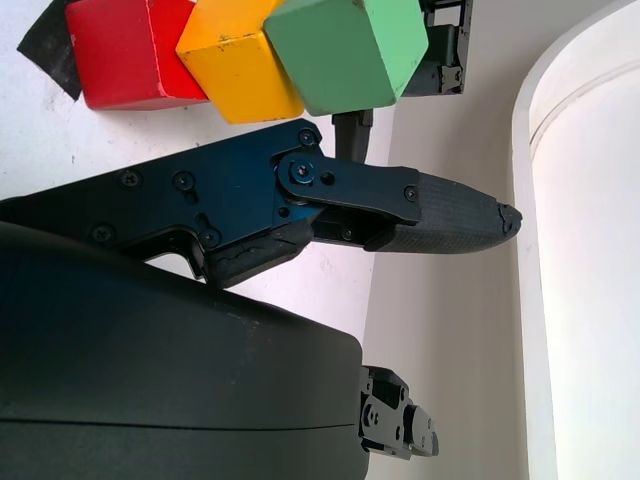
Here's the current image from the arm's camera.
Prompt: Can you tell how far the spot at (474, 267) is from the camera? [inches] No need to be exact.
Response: around 22 in

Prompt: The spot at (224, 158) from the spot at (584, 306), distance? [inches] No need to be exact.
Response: around 23 in

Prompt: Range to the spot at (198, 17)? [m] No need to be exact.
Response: around 0.17 m

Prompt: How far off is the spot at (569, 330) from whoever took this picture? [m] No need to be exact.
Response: around 0.51 m

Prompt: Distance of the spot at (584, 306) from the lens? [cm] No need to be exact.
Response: around 52 cm

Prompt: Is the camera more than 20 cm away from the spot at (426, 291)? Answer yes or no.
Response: yes

